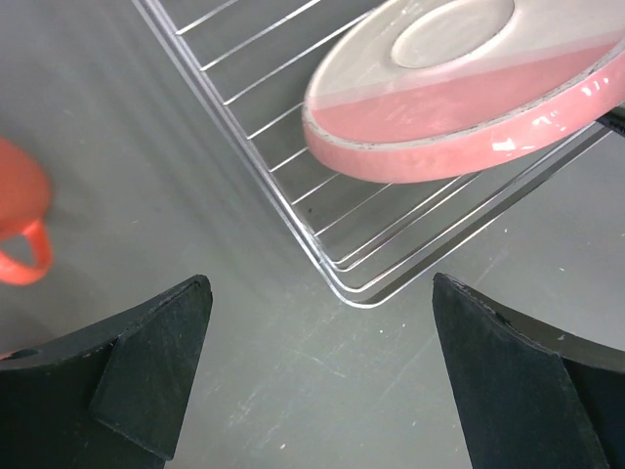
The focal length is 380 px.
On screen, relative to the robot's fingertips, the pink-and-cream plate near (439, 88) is higher.
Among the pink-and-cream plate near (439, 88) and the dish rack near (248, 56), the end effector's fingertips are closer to the pink-and-cream plate.
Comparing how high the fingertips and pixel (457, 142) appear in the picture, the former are lower.
